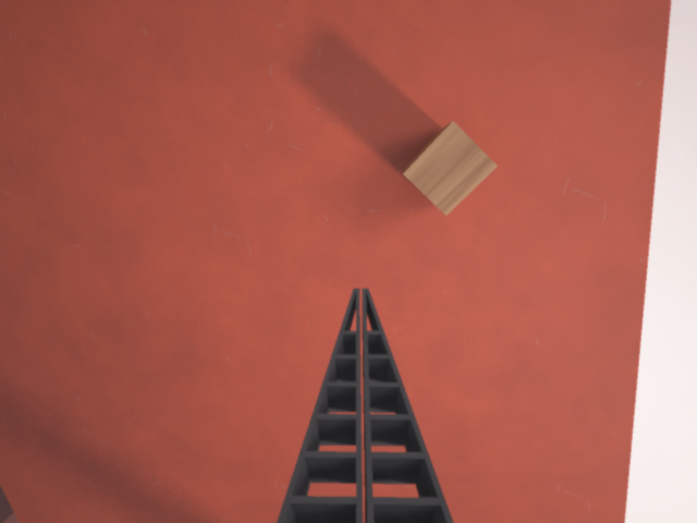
range point (x=78, y=199) to the block at pixel (x=449, y=168) = 13.4 inches
the block at pixel (x=449, y=168) distance from viewpoint = 9.0 inches
which farther point (x=78, y=199) or point (x=696, y=502) = point (x=696, y=502)
